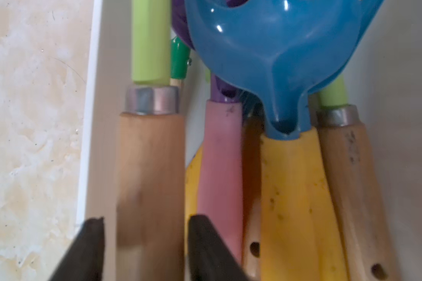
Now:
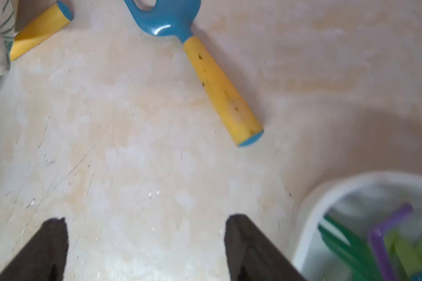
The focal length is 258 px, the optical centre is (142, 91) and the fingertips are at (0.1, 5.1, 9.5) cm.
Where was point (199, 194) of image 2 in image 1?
[74, 39]
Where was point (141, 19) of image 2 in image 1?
out of view
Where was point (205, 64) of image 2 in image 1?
out of view
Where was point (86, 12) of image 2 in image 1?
out of view
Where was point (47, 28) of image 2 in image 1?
out of view
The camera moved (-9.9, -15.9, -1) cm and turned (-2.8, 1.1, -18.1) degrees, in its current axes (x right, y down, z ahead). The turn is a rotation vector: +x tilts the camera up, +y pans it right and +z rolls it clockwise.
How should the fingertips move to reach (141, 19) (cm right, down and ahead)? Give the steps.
In image 1: out of view, so can't triangulate
Depth ≈ 27.1 cm
Right of the camera ≈ -0.1 cm
Down from the camera ≈ -7.0 cm
Offset = (right, down, depth) − fingertips = (-0.1, -7.0, 27.1) − (0.1, 5.1, 9.5) = (-0.2, -12.1, 17.6) cm
Between the fingers? no
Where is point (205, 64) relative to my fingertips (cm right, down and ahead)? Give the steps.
In image 1: out of view, so can't triangulate
Depth ≈ 23.4 cm
Right of the camera = (x − centre x) × depth / focal length = (205 − 142) × 23.4 / 258 = 5.7 cm
Down from the camera = (y − centre y) × depth / focal length = (64 − 91) × 23.4 / 258 = -2.4 cm
Offset = (right, down, depth) − fingertips = (5.7, -2.4, 23.4) − (0.1, 5.1, 9.5) = (5.6, -7.5, 13.9) cm
Between the fingers? no
